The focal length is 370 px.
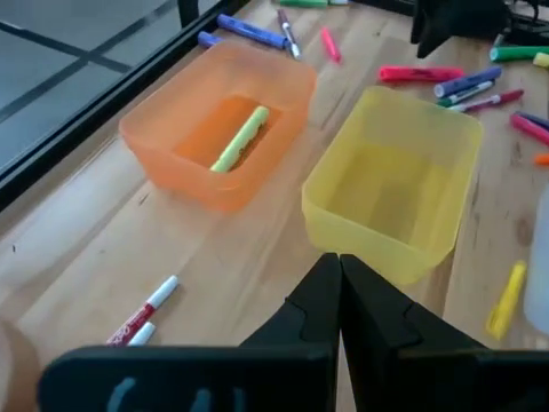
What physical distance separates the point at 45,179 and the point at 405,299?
1.347 ft

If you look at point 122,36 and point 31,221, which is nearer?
point 31,221

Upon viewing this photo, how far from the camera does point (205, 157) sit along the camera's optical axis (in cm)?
41.2

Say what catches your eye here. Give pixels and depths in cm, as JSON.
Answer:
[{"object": "yellow bin", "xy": [392, 188], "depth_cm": 38.7}]

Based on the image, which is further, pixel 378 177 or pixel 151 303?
pixel 378 177

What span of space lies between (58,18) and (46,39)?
0.222 meters

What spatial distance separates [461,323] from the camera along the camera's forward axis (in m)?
0.296

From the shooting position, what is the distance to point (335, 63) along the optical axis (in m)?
0.533

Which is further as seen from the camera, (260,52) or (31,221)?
(260,52)

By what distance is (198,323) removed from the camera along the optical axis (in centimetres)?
30.0

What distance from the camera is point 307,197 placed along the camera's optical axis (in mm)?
313

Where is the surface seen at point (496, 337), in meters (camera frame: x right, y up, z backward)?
(0.183, -0.108, -0.286)

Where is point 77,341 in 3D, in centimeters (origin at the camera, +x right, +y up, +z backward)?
(-14.8, -10.3, -29.3)

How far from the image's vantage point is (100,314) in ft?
1.003

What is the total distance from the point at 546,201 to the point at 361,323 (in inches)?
14.99

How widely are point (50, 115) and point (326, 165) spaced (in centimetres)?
178.9

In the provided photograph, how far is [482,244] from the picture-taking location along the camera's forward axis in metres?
0.344

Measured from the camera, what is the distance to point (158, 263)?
0.333 metres
